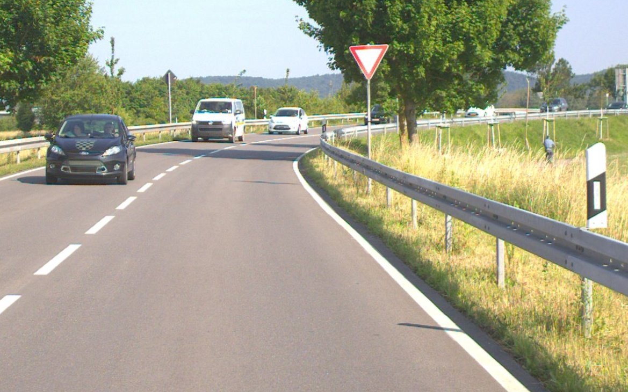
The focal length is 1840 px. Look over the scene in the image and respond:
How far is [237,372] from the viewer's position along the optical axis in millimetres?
10829

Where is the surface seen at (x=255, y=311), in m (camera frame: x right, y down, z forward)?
(-0.44, 0.88, 14.09)

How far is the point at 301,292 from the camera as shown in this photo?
15.5m

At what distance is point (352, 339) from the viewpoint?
12452 millimetres

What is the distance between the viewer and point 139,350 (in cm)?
1175

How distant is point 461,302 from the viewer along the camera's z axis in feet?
49.3

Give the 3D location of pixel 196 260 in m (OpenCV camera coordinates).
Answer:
(-1.19, 0.65, 18.71)

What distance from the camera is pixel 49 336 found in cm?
1225

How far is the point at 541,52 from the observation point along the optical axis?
192ft

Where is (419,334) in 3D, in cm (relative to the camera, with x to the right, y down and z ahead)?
(72, 94, 1270)

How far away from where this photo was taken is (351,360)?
37.7 feet

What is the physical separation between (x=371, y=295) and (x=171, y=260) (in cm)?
381

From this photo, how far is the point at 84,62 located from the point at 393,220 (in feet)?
122

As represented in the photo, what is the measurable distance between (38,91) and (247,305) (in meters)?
47.1

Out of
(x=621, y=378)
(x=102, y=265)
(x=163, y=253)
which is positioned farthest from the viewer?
(x=163, y=253)

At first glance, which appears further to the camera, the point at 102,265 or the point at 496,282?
the point at 102,265

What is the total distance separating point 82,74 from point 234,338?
4880 centimetres

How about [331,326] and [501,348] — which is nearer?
[501,348]

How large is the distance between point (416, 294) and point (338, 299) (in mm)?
942

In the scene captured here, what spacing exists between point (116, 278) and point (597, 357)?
627 cm

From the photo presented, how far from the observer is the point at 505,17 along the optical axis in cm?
5628

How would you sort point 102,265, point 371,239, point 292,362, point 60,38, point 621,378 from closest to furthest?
point 621,378 < point 292,362 < point 102,265 < point 371,239 < point 60,38

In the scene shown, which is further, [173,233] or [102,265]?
[173,233]
